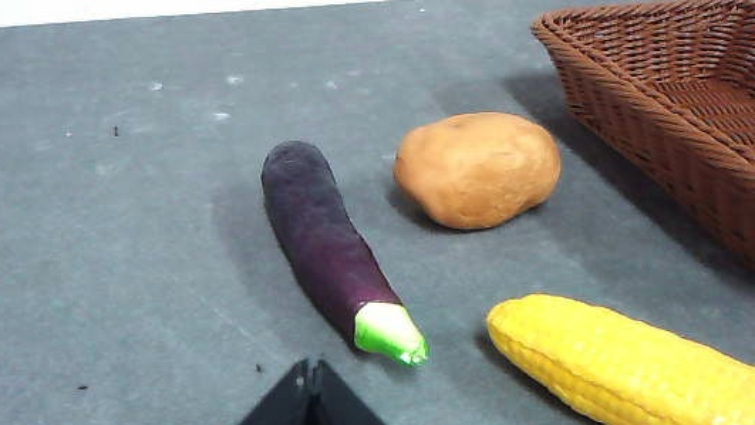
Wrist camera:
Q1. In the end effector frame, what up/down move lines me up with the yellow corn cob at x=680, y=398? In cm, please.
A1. down: 5

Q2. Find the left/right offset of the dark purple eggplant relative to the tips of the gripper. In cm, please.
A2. right: 1

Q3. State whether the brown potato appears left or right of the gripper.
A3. right

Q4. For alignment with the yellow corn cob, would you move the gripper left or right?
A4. right

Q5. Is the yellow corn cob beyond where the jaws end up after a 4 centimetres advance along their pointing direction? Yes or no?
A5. yes

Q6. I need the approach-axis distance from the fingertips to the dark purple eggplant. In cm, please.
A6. 15

